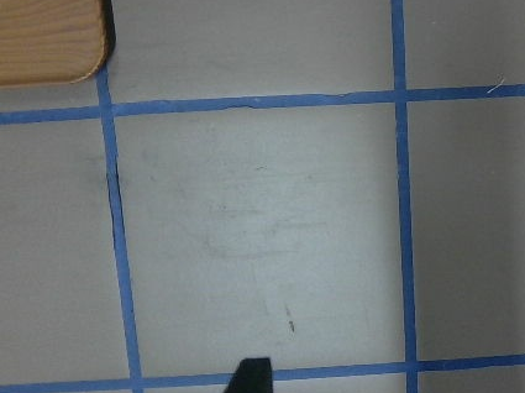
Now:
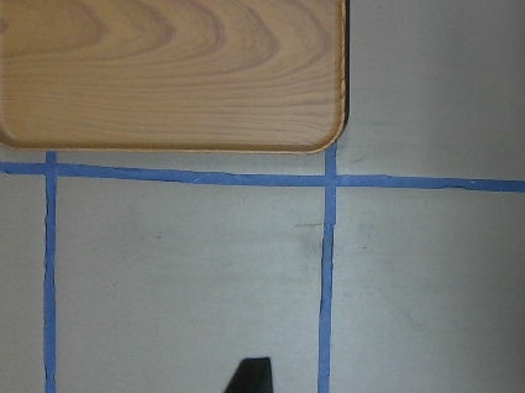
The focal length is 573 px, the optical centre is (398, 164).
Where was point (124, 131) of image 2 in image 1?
out of view
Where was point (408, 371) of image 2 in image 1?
[214, 299]
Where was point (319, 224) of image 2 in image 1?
[100, 157]
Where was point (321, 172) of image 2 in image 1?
[95, 102]
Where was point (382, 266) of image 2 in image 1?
[173, 195]
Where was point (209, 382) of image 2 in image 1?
[11, 328]
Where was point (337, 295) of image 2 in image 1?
[130, 229]
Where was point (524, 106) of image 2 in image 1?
[302, 15]
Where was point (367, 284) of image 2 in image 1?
[160, 215]
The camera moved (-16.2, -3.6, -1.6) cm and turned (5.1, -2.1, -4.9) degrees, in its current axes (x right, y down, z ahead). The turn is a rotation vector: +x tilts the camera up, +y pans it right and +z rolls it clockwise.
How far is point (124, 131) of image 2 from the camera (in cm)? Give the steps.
Same point in image 1: out of view, so can't triangulate
Depth ≈ 49.7 cm
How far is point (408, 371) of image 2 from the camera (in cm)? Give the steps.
Same point in image 1: (214, 299)
Lens distortion: small
With the camera's turn undone = (214, 299) rotated by (-5.1, 2.1, 4.9) degrees = (220, 336)
Shift in x = 220 - 408 = -188 px
Pixels from centre = 220 - 398 = -178 px
Depth = (focal length × move right - pixels from centre × move ahead) / shift = (573 × (-16.2) - (-178) × (-1.6)) / (-188) = (-9282.6 - 284.8) / (-188) = -9567.4 / (-188) = 50.9 cm
